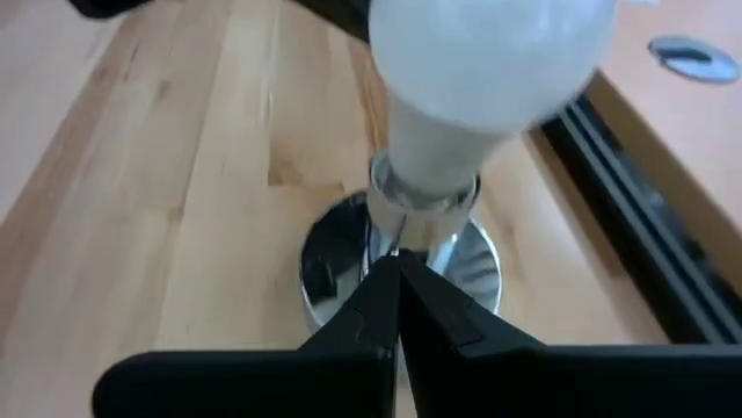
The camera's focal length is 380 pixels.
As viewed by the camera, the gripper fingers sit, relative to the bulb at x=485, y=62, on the left.
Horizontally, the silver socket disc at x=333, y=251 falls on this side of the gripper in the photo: left
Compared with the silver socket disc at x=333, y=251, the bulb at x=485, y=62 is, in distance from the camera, closer.
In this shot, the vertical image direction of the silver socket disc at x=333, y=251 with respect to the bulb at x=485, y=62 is down.
